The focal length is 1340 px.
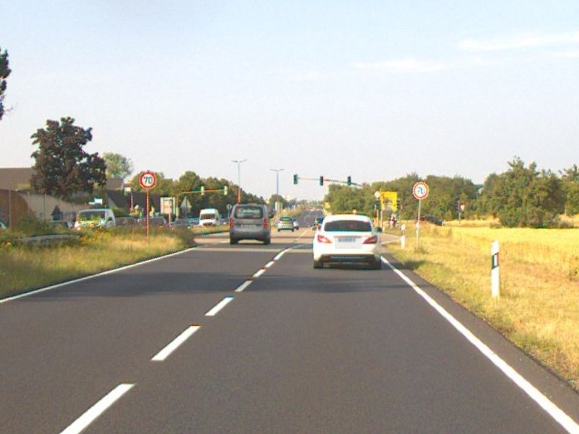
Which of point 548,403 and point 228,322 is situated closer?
point 548,403

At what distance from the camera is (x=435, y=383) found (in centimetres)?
1206

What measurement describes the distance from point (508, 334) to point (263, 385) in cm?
616

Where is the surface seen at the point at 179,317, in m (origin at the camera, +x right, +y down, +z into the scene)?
(-1.58, 1.38, 19.51)

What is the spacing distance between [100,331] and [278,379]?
220 inches

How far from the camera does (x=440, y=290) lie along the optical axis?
88.5 feet

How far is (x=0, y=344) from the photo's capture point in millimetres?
15707

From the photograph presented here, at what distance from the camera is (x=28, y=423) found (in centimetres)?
983

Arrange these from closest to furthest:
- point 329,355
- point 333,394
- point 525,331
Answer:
point 333,394
point 329,355
point 525,331

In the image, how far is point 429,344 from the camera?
1566 cm

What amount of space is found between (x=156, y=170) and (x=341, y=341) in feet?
111

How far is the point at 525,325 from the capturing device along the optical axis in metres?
18.5

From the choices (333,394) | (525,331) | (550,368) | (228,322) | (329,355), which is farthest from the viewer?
(228,322)

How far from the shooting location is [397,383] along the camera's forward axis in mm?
12121

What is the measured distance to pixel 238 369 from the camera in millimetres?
13209

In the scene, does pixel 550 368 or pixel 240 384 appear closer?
pixel 240 384

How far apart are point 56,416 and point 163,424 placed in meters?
0.96

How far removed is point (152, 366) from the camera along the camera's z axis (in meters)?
13.3

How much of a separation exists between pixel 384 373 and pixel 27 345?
4601 mm

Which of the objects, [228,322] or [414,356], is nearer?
[414,356]

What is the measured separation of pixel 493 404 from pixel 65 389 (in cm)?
368

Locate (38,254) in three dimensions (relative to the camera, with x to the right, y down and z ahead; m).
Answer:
(-6.41, 0.91, 34.86)

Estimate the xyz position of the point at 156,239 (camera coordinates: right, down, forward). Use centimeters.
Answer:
(-523, 83, 5342)
